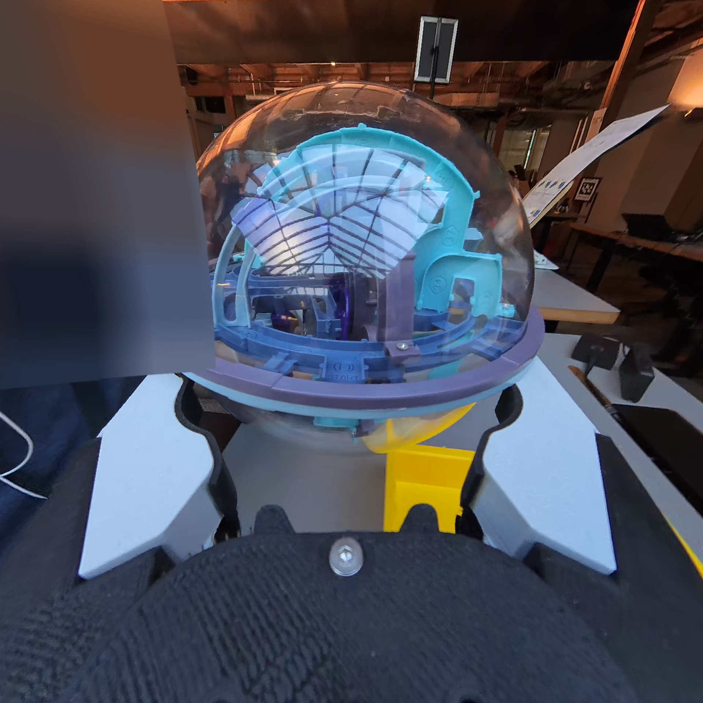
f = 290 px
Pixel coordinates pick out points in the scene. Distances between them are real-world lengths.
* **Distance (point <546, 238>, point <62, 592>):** 4867 mm
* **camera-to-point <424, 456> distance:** 342 mm
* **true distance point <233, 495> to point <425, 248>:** 90 mm
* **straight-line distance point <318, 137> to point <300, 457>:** 370 mm
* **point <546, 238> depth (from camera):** 3871 mm
